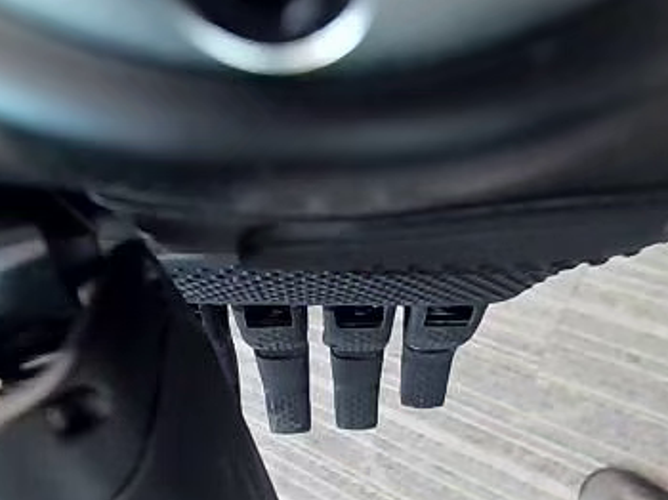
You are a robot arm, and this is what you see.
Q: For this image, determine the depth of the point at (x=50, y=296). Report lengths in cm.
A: Close to 5.5 cm.
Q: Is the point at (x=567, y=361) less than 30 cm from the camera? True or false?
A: false
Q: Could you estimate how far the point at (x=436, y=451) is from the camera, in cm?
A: Looks like 60.9 cm.
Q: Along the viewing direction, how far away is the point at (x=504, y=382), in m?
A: Somewhere near 0.607 m.
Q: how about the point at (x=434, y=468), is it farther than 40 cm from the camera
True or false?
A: true
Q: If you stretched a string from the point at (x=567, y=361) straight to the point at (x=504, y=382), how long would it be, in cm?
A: That's roughly 6.7 cm.
